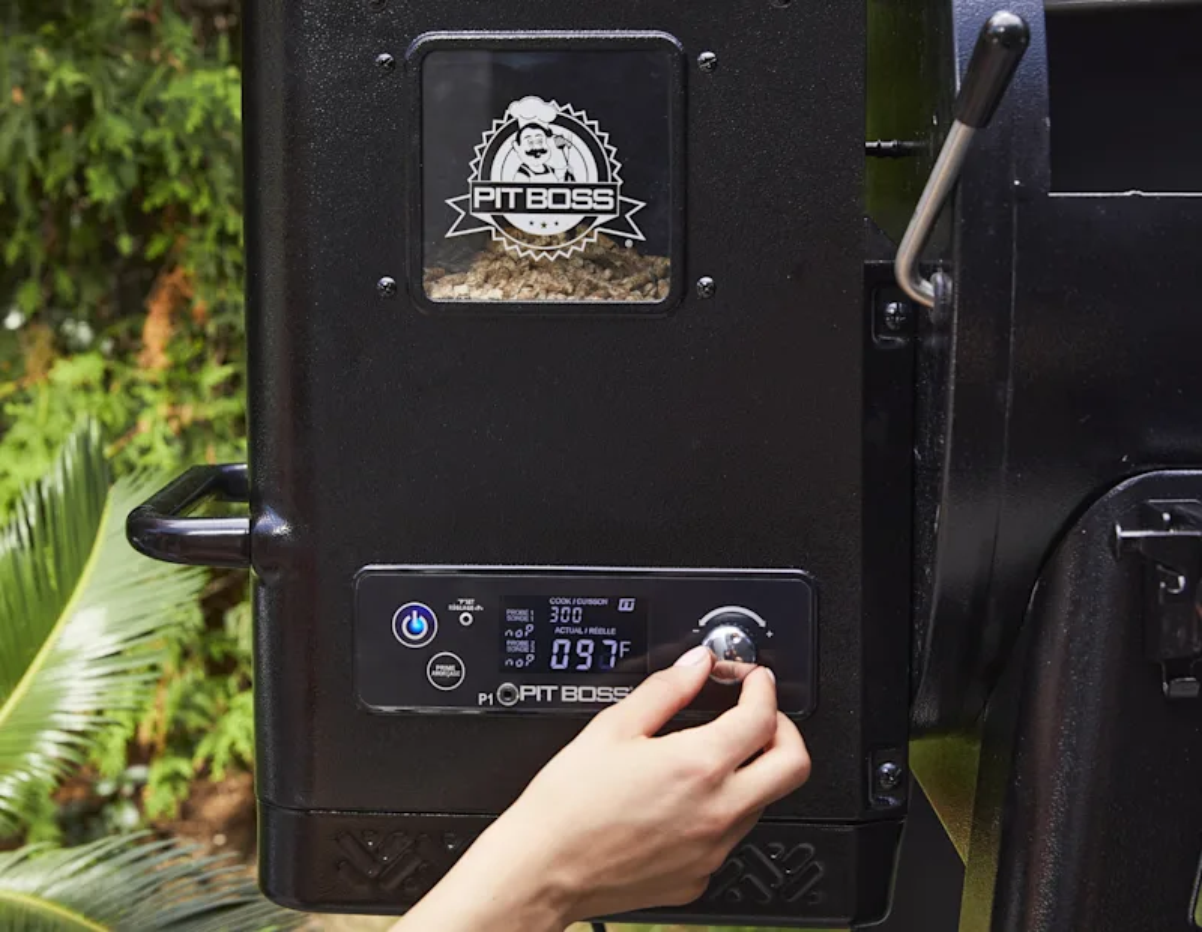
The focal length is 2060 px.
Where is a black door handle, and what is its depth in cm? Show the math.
Location: (194, 532)
Edge pixels: (129, 540), (250, 499)
Size in pixels = sqrt((250 - 129)^2 + (540 - 499)^2) = 128 px
Physical size ≈ 7.0 cm
Depth = focal length * physical size / size in pixels = 2060 * 7.0 / 128 = 112.7 cm
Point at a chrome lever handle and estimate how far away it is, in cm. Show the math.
Location: (957, 140)
Edge pixels: (903, 290), (1011, 14)
Size in pixels = sqrt((1011 - 903)^2 + (290 - 14)^2) = 296 px
Physical size ≈ 13.9 cm
Depth = focal length * physical size / size in pixels = 2060 * 13.9 / 296 = 96.7 cm
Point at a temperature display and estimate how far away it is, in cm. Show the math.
Location: (574, 635)
Edge pixels: (501, 635), (646, 635)
Size in pixels = 646 - 501 = 145 px
Physical size ≈ 7.9 cm
Depth = focal length * physical size / size in pixels = 2060 * 7.9 / 145 = 112.2 cm
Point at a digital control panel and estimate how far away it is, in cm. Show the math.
Location: (571, 635)
Edge pixels: (355, 639), (815, 630)
Size in pixels = sqrt((815 - 355)^2 + (639 - 630)^2) = 460 px
Physical size ≈ 24.8 cm
Depth = focal length * physical size / size in pixels = 2060 * 24.8 / 460 = 111.1 cm
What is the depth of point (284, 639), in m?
1.128
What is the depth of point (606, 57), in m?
1.076
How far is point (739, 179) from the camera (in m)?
1.082
